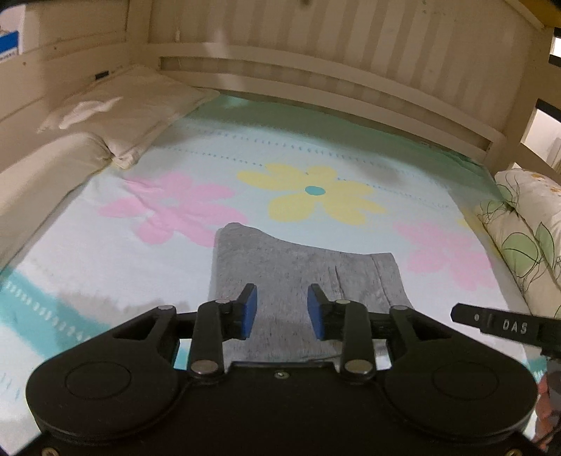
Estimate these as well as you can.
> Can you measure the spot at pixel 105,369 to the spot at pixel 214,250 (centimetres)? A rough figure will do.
About 38 centimetres
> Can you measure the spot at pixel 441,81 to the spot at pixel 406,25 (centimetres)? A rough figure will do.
About 30 centimetres
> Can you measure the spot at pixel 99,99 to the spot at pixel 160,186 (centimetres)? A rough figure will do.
About 49 centimetres
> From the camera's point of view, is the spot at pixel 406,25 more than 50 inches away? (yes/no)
No
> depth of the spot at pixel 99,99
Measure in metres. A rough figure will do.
About 0.63 metres
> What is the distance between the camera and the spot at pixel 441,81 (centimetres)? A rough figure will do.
About 89 centimetres
